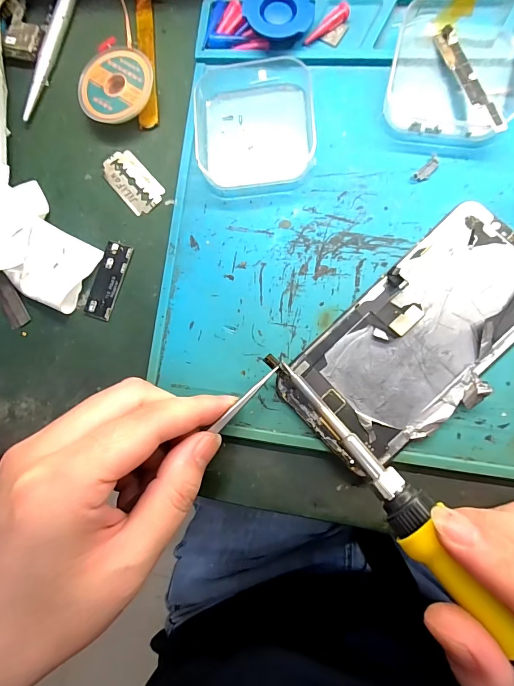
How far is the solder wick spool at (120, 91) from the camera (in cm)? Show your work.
Edges: (78, 85), (153, 85)
True size ≈ 4.4 cm
Size in pixels = 153 − 78 = 75 px
Focal length ≈ 350 px
Distance = focal length × true size ÷ size in pixels = 350 × 4.4 ÷ 75 = 20.5 cm
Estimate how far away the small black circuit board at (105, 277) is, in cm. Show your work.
Edges: (121, 244), (94, 318)
True size ≈ 4.5 cm
Size in pixels = √((121 − 94)² + (318 − 244)²) = 79 px
Distance = focal length × true size ÷ size in pixels = 350 × 4.5 ÷ 79 = 19.9 cm
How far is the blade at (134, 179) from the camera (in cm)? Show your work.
Edges: (109, 156), (155, 207)
True size ≈ 4.0 cm
Size in pixels = √((155 − 109)² + (207 − 156)²) = 69 px
Distance = focal length × true size ÷ size in pixels = 350 × 4.0 ÷ 69 = 20.3 cm
